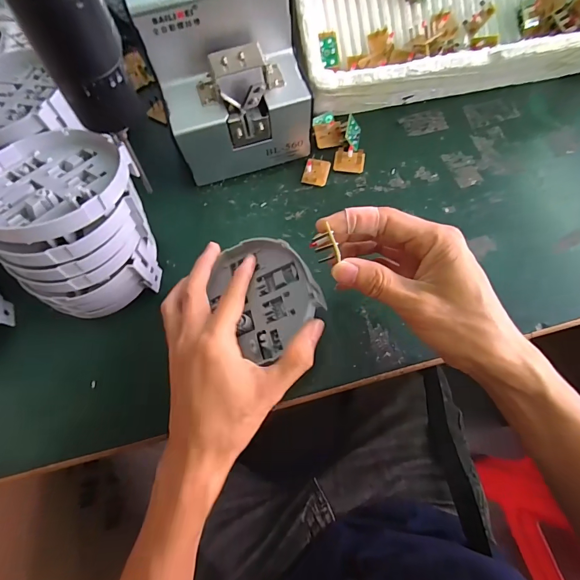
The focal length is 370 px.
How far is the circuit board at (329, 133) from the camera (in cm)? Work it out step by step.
Edge pixels: (313, 130), (345, 130)
True size ≈ 3.4 cm
Apparent size = 345 − 313 = 32 px
Depth = focal length × true size ÷ apparent size = 370 × 3.4 ÷ 32 = 39.3 cm
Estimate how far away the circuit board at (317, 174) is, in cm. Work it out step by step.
Edge pixels: (319, 159), (312, 186)
True size ≈ 2.8 cm
Apparent size = √((319 − 312)² + (186 − 159)²) = 28 px
Depth = focal length × true size ÷ apparent size = 370 × 2.8 ÷ 28 = 37.0 cm
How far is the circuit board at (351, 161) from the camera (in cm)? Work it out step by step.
Edge pixels: (333, 159), (365, 159)
True size ≈ 3.2 cm
Apparent size = 365 − 333 = 32 px
Depth = focal length × true size ÷ apparent size = 370 × 3.2 ÷ 32 = 37.0 cm
